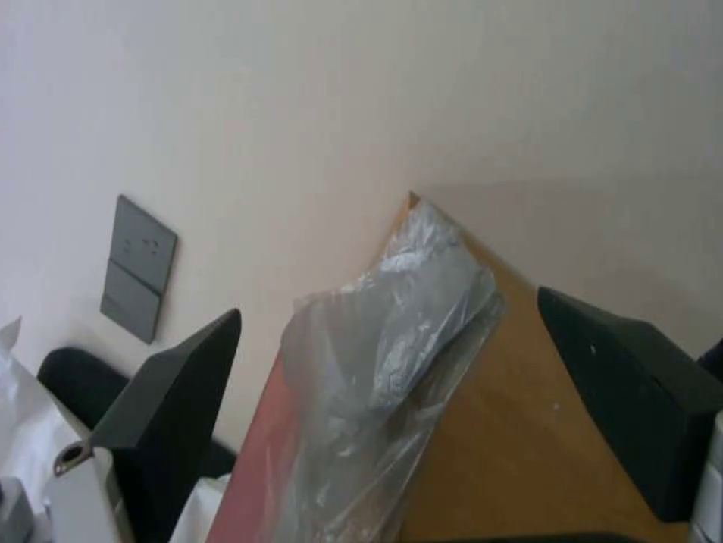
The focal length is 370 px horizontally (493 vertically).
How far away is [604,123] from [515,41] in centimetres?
11.3

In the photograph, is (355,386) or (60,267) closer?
(355,386)

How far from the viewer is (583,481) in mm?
266

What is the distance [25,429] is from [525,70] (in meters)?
0.780

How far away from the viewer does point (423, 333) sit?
14.5cm

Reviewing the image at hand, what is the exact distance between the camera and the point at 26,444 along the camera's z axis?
550mm

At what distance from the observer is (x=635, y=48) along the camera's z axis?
13.73 inches

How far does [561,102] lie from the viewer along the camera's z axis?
1.235 feet

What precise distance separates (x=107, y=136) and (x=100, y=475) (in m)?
0.524

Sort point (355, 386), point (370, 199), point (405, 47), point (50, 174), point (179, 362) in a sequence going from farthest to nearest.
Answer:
point (50, 174)
point (370, 199)
point (405, 47)
point (355, 386)
point (179, 362)

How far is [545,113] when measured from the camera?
0.382m

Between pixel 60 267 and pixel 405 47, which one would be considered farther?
pixel 60 267

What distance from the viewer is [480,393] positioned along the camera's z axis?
260 millimetres

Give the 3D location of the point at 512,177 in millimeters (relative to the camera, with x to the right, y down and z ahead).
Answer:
(169, -79, 412)

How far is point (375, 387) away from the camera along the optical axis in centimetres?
14.4

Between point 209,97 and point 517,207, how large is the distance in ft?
1.223

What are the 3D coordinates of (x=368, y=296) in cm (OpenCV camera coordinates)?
(0.3, 0.8, 16.3)

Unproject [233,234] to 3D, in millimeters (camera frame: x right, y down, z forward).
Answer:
(-173, -37, 501)

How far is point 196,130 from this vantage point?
45.4cm

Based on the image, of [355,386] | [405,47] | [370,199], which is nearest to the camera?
[355,386]

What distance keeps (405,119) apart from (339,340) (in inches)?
11.76

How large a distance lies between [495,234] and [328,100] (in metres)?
0.227

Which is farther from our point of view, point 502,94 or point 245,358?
point 245,358
